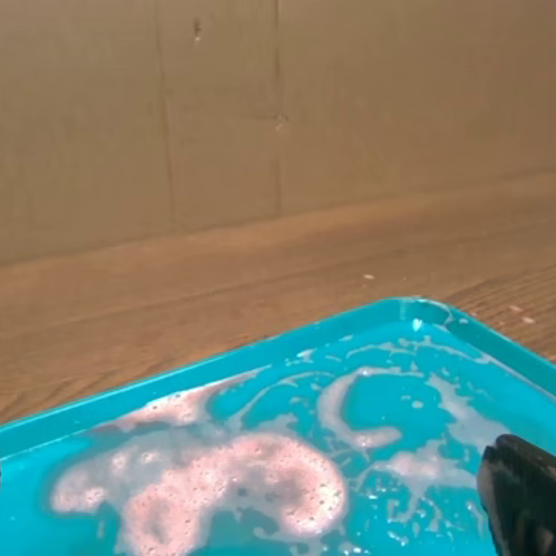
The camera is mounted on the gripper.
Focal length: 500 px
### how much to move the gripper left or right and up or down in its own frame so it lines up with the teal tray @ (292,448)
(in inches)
right by 1.3 in, then down by 6.4 in

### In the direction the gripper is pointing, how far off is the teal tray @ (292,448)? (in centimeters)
16.7 cm

